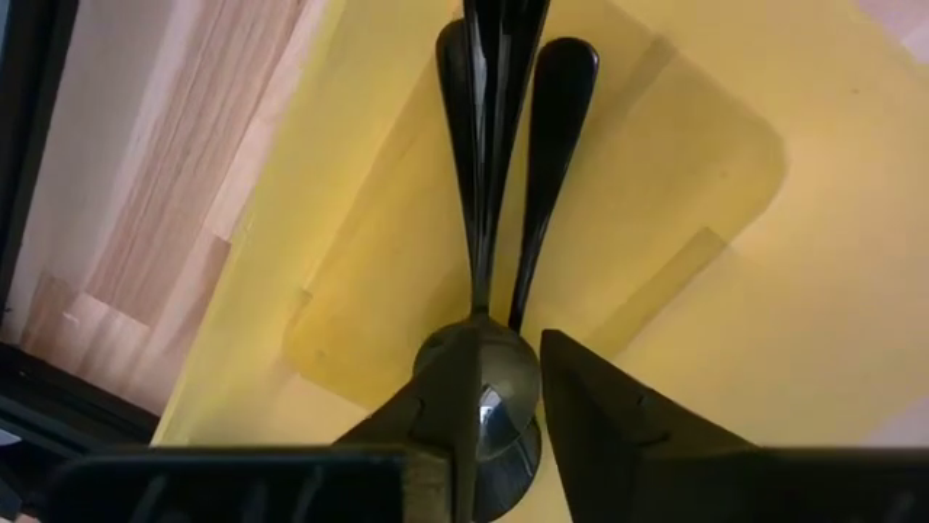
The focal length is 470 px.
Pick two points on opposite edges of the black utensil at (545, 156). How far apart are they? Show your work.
Actual size ≈ 8.5 cm
Edges: (509, 312), (574, 37)
Apparent size = sqrt((574 - 509)^2 + (312 - 37)^2) = 283 px
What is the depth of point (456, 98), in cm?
12.4
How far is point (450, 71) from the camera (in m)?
0.122
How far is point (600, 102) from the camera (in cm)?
13.2
